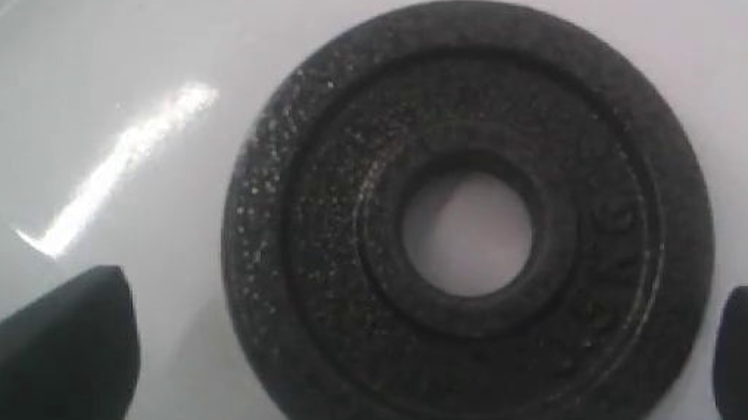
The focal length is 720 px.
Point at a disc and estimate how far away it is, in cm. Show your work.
Location: (436, 389)
Edge pixels: (223, 247), (711, 247)
Apparent size = 711 − 223 = 488 px
Real size ≈ 9.2 cm
Distance = focal length × real size ÷ apparent size = 720 × 9.2 ÷ 488 = 13.6 cm
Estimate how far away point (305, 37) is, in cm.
16.4
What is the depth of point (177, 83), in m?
0.158
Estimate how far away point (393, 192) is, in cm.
13.9
